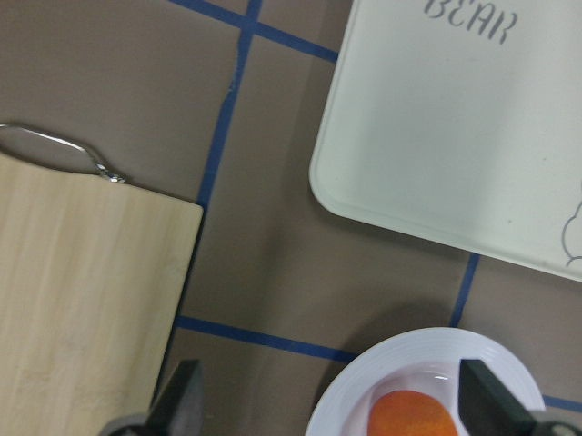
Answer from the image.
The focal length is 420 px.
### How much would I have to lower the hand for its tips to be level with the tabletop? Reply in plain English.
I'd estimate 21.8 cm.

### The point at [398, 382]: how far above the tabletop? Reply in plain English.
It's 1.8 cm up.

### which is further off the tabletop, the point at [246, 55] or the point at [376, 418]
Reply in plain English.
It's the point at [376, 418].

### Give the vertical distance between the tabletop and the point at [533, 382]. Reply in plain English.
It's 1.8 cm up.

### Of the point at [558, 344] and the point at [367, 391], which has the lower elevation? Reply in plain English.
The point at [558, 344] is lower.

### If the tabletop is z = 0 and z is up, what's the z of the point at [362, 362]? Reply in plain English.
It's 2.6 cm up.

